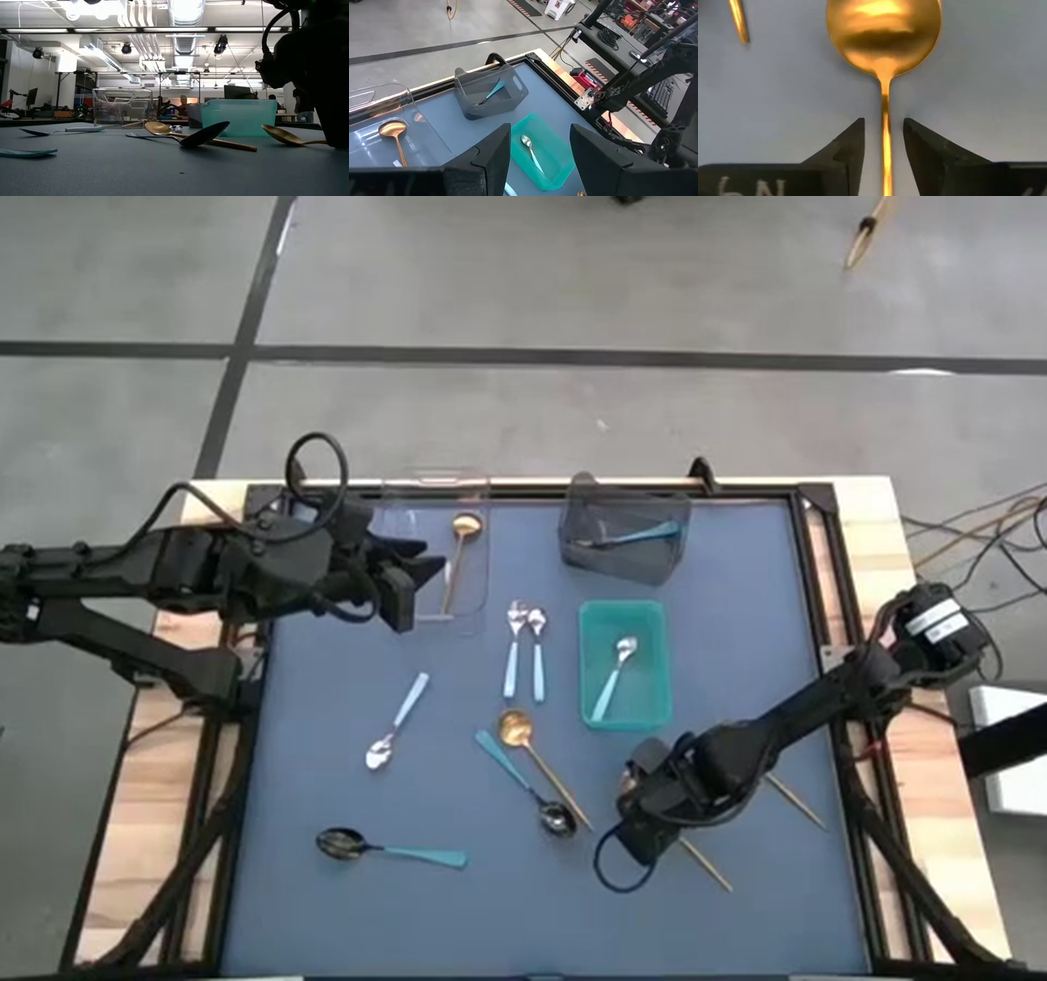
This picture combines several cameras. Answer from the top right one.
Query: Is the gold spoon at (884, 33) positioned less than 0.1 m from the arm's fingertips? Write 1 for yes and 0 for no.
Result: 1
